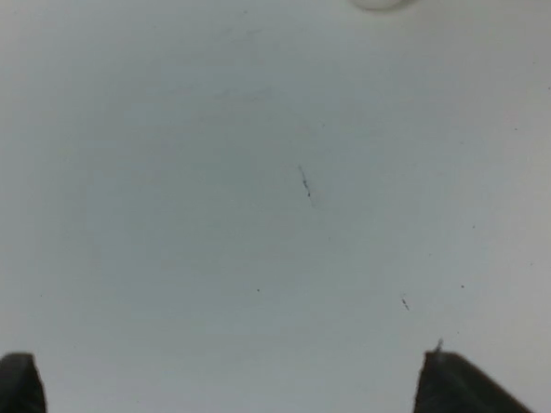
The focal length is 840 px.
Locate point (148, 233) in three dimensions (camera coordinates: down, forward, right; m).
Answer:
(0.012, 0.372, -0.057)

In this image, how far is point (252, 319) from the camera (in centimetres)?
34.8

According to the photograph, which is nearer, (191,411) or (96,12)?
(191,411)

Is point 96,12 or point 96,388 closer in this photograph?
point 96,388

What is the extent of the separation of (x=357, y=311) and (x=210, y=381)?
2.60 inches

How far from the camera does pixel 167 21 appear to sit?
1.422 feet

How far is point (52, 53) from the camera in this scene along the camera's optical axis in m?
0.431

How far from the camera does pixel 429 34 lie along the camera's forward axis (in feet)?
1.350

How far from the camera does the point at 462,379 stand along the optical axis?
108mm

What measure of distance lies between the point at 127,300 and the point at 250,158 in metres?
0.087

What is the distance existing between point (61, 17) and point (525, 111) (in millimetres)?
240

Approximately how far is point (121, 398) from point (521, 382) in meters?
0.155

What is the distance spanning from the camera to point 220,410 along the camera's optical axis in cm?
33.0

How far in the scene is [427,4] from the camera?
421 millimetres

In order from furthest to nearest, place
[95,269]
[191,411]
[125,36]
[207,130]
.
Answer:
[125,36]
[207,130]
[95,269]
[191,411]

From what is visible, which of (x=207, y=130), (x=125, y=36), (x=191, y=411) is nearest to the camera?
(x=191, y=411)

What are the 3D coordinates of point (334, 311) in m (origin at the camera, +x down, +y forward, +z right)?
(0.043, 0.346, 0.024)

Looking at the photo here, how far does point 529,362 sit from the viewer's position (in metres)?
0.329

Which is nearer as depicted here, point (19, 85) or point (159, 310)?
point (159, 310)

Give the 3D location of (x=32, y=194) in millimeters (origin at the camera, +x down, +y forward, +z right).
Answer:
(-5, 388, -114)

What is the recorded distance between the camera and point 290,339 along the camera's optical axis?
34.2 centimetres

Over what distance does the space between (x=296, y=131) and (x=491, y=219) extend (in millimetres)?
95

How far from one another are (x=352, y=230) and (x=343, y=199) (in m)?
0.016
